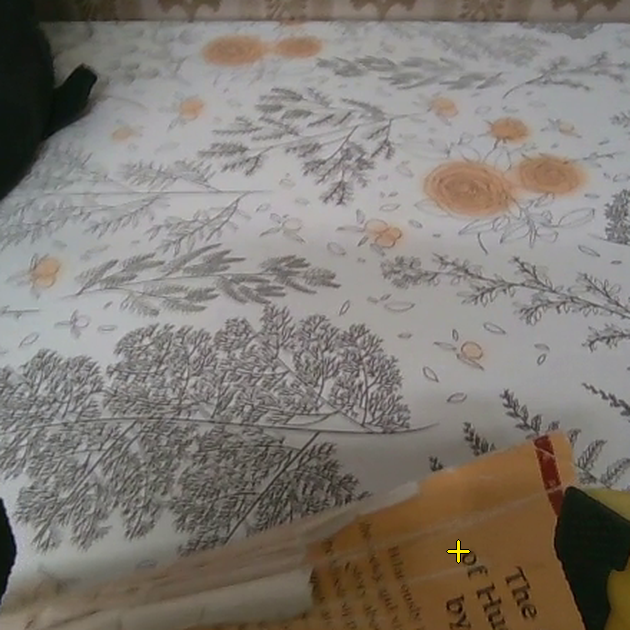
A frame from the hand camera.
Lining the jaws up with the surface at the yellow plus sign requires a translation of 4.3 centimeters to the right and 3.9 centimeters down.
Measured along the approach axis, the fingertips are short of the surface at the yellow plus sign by 2.7 centimeters.
